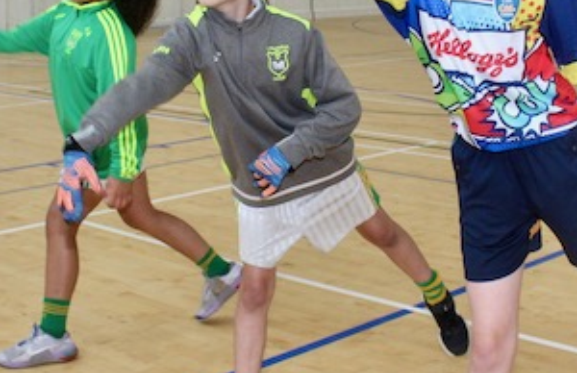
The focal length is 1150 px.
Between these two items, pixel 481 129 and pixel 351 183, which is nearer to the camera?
pixel 481 129

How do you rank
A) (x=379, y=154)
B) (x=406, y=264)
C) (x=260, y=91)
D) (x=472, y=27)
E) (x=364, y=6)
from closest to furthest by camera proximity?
(x=472, y=27) < (x=260, y=91) < (x=406, y=264) < (x=379, y=154) < (x=364, y=6)

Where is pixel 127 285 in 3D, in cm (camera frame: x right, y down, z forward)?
(-74, 46, 531)

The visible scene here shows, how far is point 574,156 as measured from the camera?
2.80 meters

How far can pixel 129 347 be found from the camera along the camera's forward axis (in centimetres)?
447

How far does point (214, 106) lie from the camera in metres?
3.41

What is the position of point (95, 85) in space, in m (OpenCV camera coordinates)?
(-0.71, -0.37, 4.18)

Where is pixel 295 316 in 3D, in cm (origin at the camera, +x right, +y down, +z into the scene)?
(3, 54, 486)

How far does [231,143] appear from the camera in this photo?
135 inches

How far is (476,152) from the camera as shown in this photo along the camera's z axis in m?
2.87

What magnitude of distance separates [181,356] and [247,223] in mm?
1117

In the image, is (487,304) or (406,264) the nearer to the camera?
(487,304)

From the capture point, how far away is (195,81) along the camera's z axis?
3434 mm

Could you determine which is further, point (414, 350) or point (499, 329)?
point (414, 350)

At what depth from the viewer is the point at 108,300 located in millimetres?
5069

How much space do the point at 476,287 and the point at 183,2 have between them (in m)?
19.6

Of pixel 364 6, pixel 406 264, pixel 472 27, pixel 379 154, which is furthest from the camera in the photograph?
pixel 364 6

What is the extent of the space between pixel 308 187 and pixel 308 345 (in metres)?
1.15

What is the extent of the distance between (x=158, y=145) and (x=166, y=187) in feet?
5.74

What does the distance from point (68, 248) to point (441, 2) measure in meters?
2.07

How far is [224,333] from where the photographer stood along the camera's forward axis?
4662 mm

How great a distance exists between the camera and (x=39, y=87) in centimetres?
1330

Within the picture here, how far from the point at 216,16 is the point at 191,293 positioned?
2127 mm
